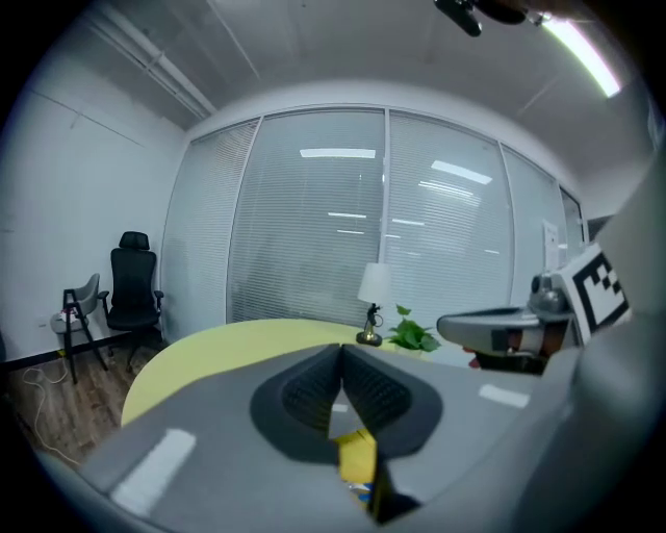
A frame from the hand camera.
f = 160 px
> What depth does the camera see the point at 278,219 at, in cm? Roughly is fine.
101 cm
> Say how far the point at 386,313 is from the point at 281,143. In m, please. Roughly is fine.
1.49 m
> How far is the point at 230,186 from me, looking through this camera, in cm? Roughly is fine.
107 cm
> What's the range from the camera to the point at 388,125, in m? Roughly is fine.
0.94 m
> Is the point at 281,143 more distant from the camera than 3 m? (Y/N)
N
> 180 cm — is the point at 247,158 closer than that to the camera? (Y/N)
Y
